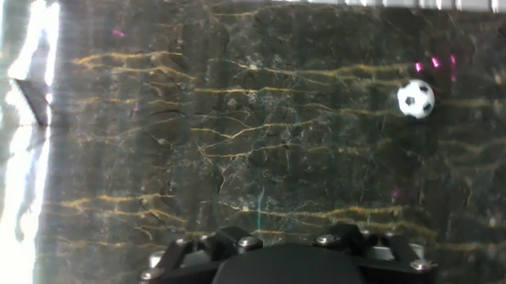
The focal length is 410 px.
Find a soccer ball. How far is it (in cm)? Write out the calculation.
Position in the image: (415, 93)
Opposite edges: (416, 79), (416, 118)
Apparent size = 118 − 79 = 39 px
Actual size ≈ 3.8 cm
Depth = focal length × actual size / apparent size = 410 × 3.8 / 39 = 39.9 cm
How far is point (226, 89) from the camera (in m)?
0.426
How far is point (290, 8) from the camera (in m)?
0.431
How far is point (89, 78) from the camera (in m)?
0.421
